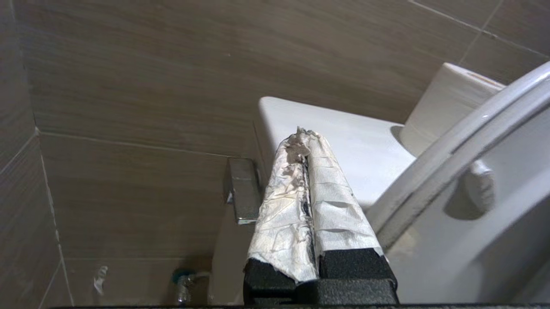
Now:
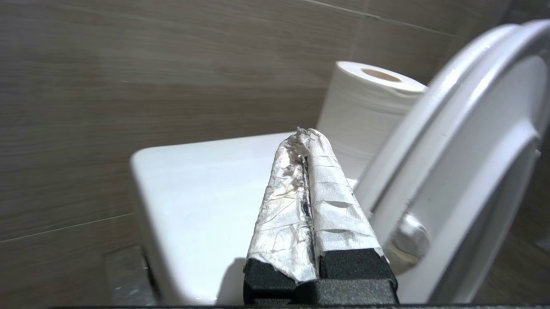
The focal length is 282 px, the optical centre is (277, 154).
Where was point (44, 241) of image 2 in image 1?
[166, 156]
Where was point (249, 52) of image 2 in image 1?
[362, 44]
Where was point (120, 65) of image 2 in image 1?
[261, 33]
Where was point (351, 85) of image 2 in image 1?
[452, 79]
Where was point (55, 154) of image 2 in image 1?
[196, 91]
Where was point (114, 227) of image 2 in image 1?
[212, 163]
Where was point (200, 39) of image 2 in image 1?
[325, 25]
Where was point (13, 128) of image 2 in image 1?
[180, 64]
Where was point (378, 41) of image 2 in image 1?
[490, 60]
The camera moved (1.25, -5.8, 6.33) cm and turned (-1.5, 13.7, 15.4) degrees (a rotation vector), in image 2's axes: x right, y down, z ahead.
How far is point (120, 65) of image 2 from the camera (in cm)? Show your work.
In image 1: (261, 33)
Lens distortion: small
With the camera's turn undone = (261, 33) rotated by (1.5, -13.7, -15.4) degrees = (156, 36)
Shift in x = 156 - 120 = 36 px
Pixels from centre = 156 - 277 = -121 px
Depth = (focal length * move right - pixels from centre * move ahead) / shift = (282 * 1.25 - (-121) * 6.33) / 36 = (352.5 - (-765.93)) / 36 = 1118.43 / 36 = 31.1 cm
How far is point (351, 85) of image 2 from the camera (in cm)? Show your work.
In image 1: (452, 79)
Lens distortion: small
With the camera's turn undone = (452, 79) rotated by (1.5, -13.7, -15.4) degrees = (347, 47)
Shift in y = 47 - 85 = -38 px
Pixels from centre = 47 - 154 = -107 px
Depth = (focal length * move down - pixels from centre * move ahead) / shift = (282 * (-5.8) - (-107) * 6.33) / (-38) = (-1635.6 - (-677.31)) / (-38) = -958.29 / (-38) = 25.2 cm
